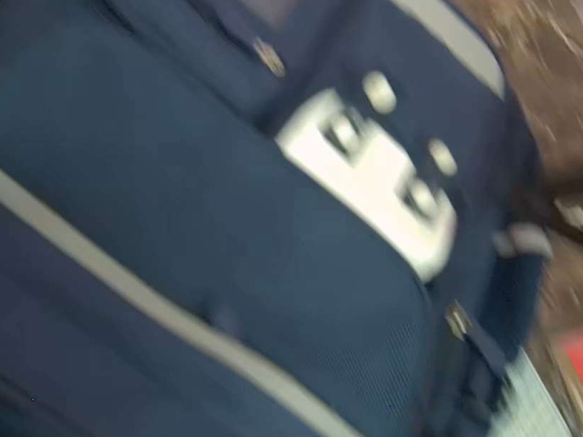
**Find the depth of point column 349, row 125. Reply in plain English.**
0.282 m or so.

**Find the depth of point column 145, row 330. Reply in plain English.**
0.189 m or so.

**Find the depth of point column 247, row 190. Reply in plain English.**
0.236 m or so.

**Find the depth of point column 283, row 90. Reply in plain English.**
0.266 m or so.

**Find the depth of point column 384, row 13. Reply in plain English.**
0.329 m or so.

**Find the depth of point column 86, row 118. Reply in plain English.**
0.207 m or so.

**If I'm looking through this camera, how far away is point column 377, row 140? Reply in plain English.**
Point column 377, row 140 sits about 0.291 m away.

**Roughly how far is point column 247, row 190 from point column 377, row 140 in the actual scene? Reply in plain English.**
It's about 0.096 m.

